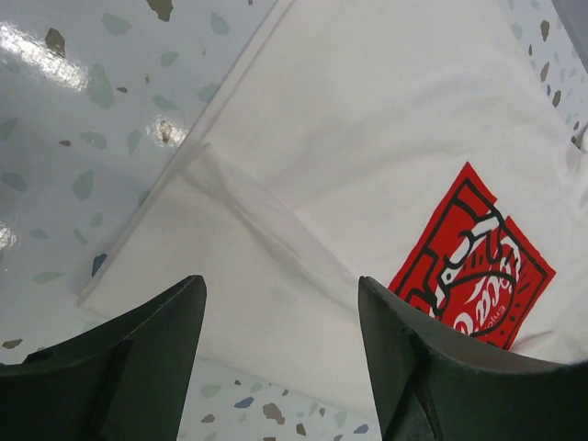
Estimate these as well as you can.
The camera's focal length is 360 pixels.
Centering the tool tip on the white cloth at pixel (358, 114) calls for a sideways translation of 5.4 centimetres to the right.
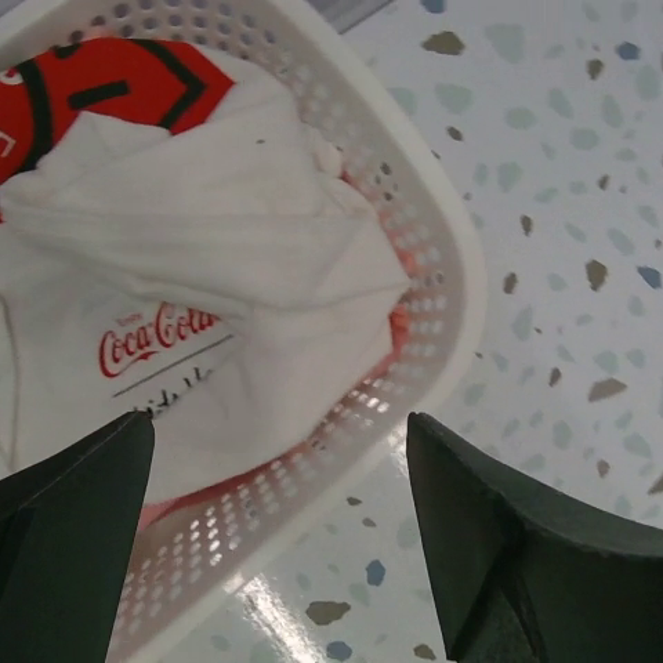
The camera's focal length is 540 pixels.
Centering the tool tip on the lattice basket at pixel (195, 555) calls for a sideways translation of 4.6 centimetres to the left.
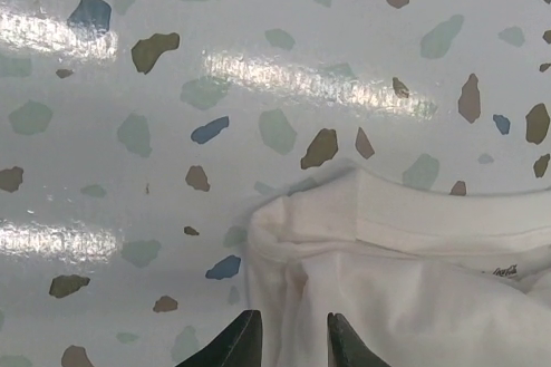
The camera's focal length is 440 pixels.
Centering the tool tip on the white t-shirt at pixel (506, 301) calls for a sideways translation of 8.9 centimetres to the right.
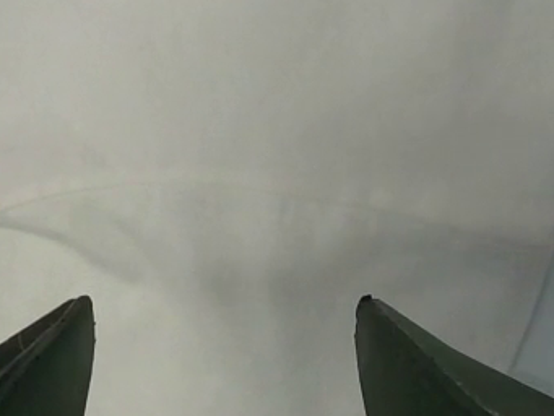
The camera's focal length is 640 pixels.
Centering the tool tip on the white cloth at pixel (298, 86) calls for a sideways translation of 2.1 centimetres to the right.
